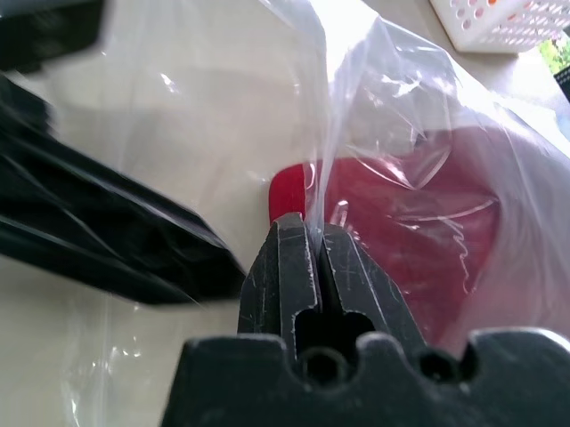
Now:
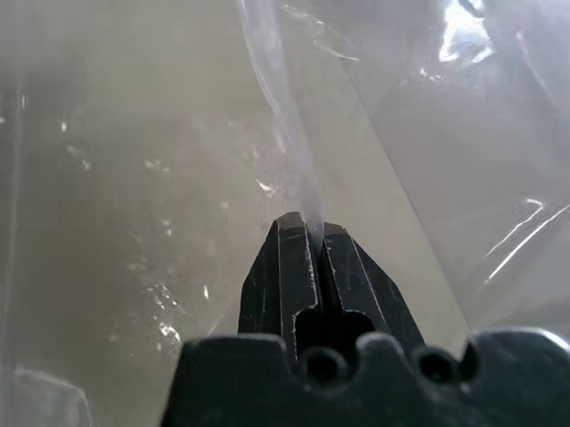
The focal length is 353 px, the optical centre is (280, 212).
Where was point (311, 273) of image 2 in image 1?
on the gripper
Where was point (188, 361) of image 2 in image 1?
on the gripper
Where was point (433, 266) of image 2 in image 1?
hidden
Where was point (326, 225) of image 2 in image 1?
on the gripper
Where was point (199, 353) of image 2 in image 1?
on the gripper
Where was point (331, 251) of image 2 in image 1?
on the gripper
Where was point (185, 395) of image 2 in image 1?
on the gripper
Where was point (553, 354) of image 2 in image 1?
on the gripper
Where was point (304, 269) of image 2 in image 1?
on the gripper
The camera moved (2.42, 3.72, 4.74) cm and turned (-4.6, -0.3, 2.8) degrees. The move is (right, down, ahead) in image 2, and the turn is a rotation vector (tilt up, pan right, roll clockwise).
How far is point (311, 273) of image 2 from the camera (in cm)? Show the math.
Match in image 1: it moves with the camera, so can't triangulate
Estimated depth: about 6.8 cm
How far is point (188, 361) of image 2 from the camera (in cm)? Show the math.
Match in image 1: it moves with the camera, so can't triangulate
Estimated depth: about 5.0 cm
